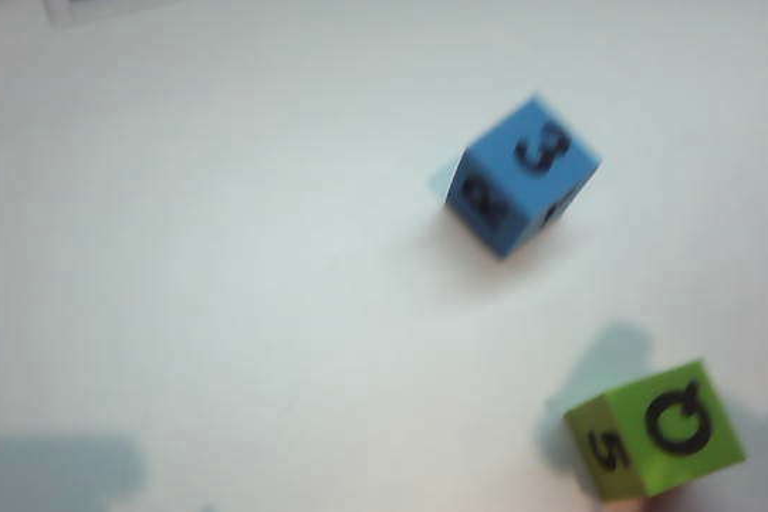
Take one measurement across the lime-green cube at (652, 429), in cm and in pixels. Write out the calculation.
True size ≈ 4.9 cm
Edges: (634, 382), (674, 485)
Apparent size = √((674 - 634)² + (485 - 382)²) = 110 px
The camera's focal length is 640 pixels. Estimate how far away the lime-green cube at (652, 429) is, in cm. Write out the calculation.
Distance from the camera = focal length × true size / apparent size = 640 × 4.9 / 110 = 28.5 cm
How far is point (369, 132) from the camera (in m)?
0.382
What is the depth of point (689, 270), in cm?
37.4
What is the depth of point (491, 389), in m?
0.348
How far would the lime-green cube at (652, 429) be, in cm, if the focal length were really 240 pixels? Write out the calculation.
Distance from the camera = focal length × true size / apparent size = 240 × 4.9 / 110 = 10.7 cm
